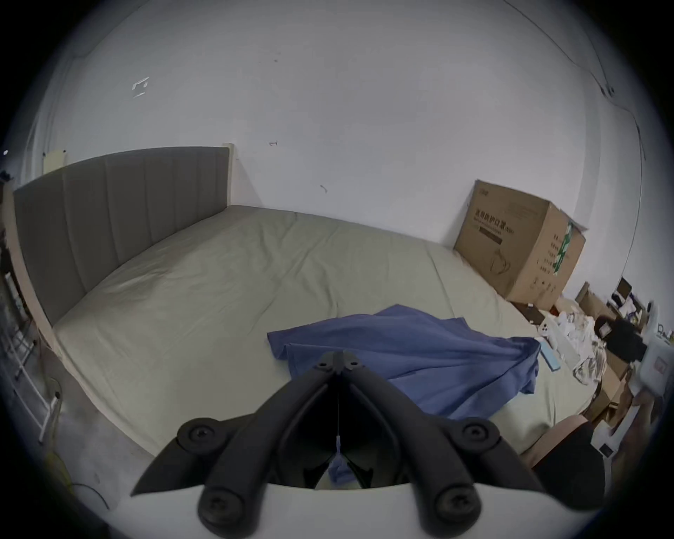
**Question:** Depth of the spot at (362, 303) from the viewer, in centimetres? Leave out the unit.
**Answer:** 50.1

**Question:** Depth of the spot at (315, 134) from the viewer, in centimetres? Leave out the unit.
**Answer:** 93.7

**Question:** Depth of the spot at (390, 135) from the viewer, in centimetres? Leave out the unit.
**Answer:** 92.5

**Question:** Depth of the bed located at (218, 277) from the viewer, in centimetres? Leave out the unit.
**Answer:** 46.9

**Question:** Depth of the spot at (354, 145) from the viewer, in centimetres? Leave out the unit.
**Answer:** 96.5

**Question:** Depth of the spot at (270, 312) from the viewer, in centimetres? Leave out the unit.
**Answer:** 40.7

